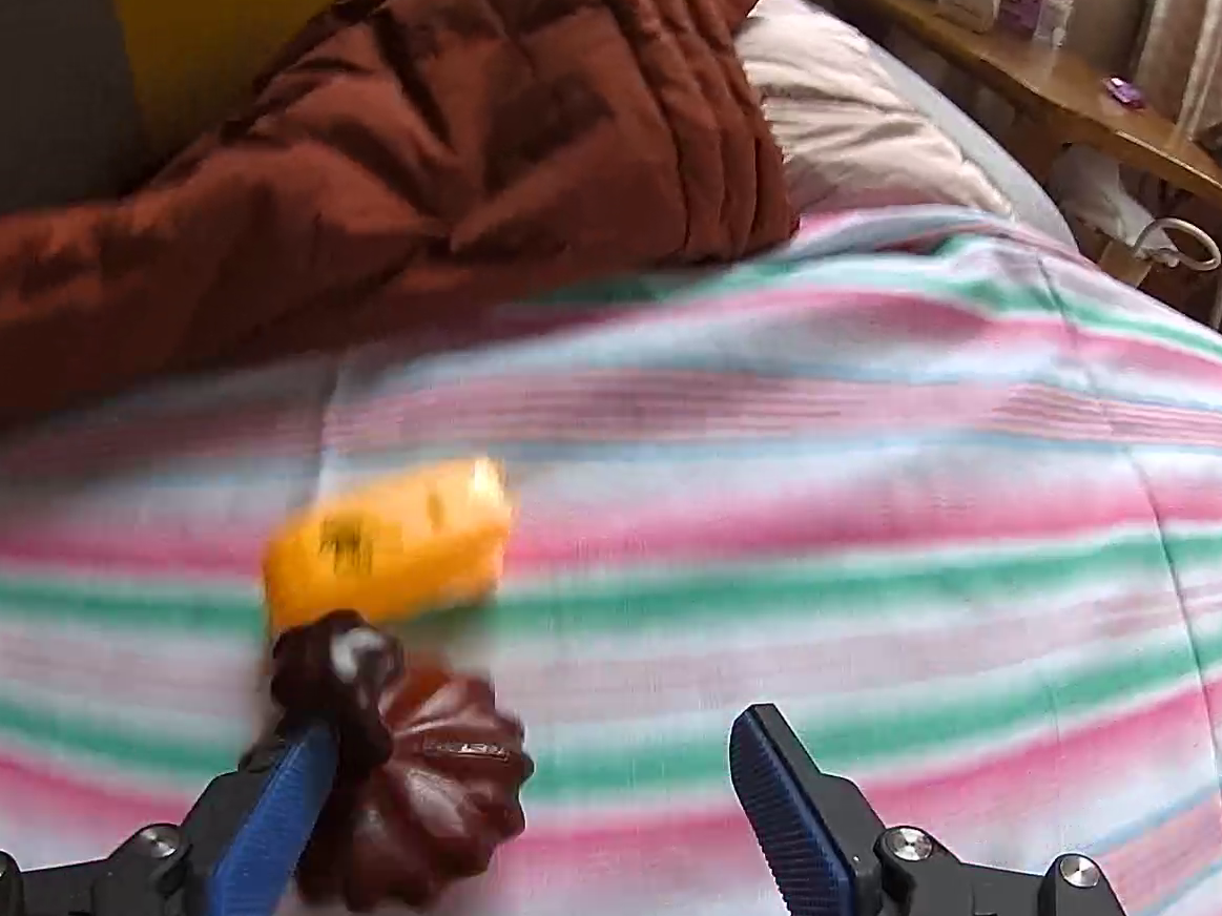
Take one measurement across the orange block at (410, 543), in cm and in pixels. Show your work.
Real span ≈ 6.8 cm
Edges: (261, 579), (514, 519)
Apparent span = sqrt((514 - 261)^2 + (579 - 519)^2) = 260 px
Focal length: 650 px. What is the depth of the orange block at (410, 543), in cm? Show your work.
Depth = focal length * real span / apparent span = 650 * 6.8 / 260 = 17.0 cm
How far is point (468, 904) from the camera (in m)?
0.140
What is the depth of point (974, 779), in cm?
14.2
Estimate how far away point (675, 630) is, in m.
0.173
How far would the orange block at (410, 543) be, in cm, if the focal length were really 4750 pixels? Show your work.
Depth = focal length * real span / apparent span = 4750 * 6.8 / 260 = 124.2 cm
